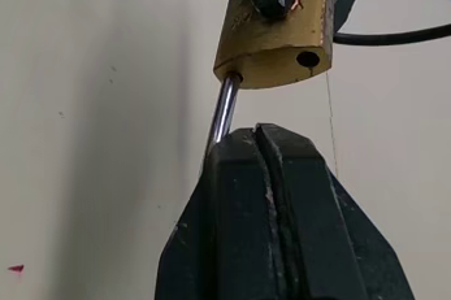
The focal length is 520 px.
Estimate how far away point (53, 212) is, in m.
0.220
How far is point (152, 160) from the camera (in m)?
0.269
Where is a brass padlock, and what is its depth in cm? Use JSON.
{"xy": [272, 53], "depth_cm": 10.9}
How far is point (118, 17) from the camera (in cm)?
30.5
